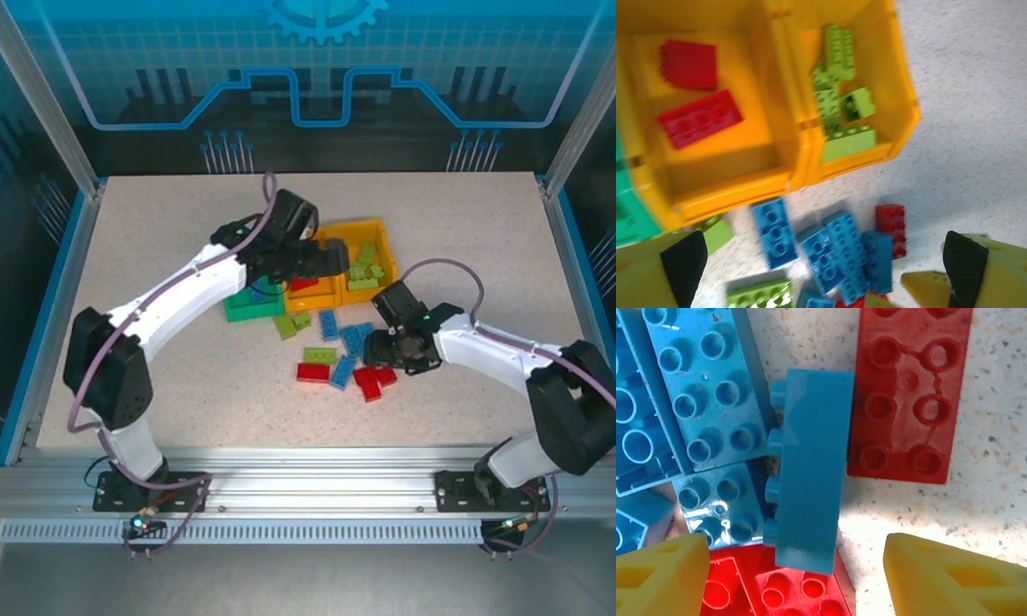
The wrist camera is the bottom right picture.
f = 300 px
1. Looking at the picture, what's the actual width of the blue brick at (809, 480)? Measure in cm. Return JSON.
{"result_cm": 2.0}
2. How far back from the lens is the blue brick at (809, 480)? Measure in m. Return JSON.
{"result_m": 0.088}
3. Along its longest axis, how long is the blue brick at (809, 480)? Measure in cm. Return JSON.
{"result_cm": 6.3}
